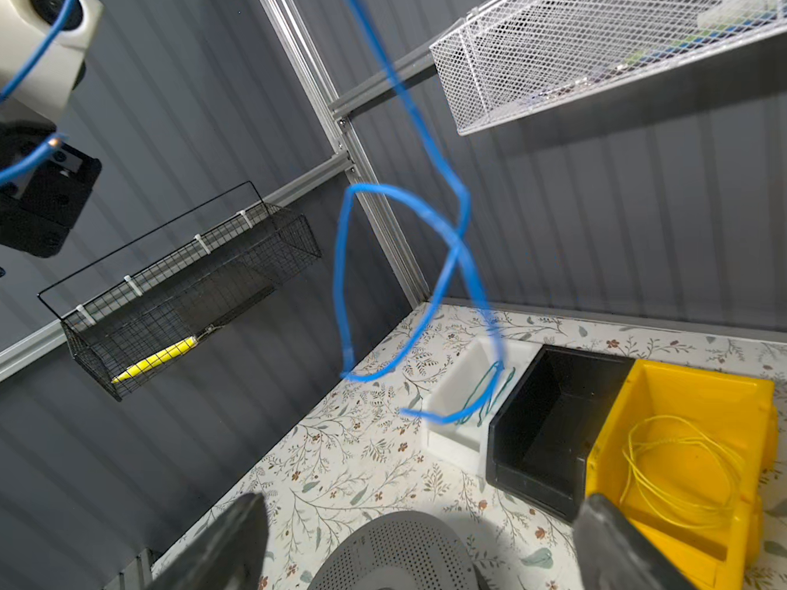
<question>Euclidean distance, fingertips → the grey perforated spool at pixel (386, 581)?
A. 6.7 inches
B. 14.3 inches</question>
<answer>B.</answer>
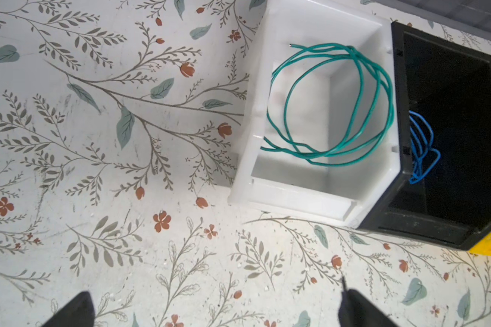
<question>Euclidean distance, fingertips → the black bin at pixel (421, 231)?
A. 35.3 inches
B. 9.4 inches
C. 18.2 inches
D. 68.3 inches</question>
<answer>B.</answer>
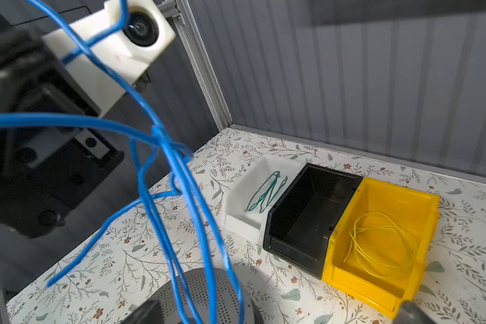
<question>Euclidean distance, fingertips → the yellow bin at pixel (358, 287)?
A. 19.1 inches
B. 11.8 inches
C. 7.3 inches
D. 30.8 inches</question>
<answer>B.</answer>
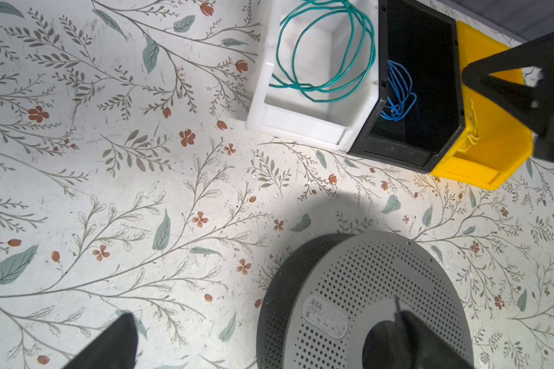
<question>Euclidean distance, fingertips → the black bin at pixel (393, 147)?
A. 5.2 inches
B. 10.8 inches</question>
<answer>B.</answer>
